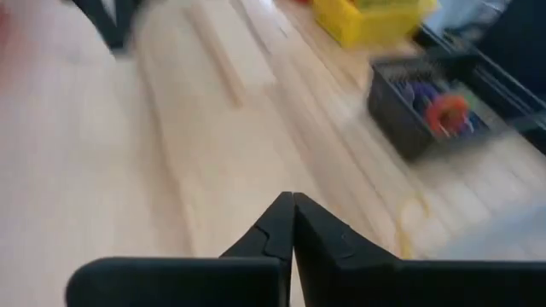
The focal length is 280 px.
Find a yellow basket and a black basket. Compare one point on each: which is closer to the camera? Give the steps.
Yellow basket: pixel (381, 25), depth ~ 36.7 cm
Black basket: pixel (465, 69), depth ~ 32.5 cm
Comparison: 32.5 < 36.7
Answer: black basket
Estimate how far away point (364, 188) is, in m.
0.24
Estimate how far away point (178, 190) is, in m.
0.21
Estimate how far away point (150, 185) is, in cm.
21.4
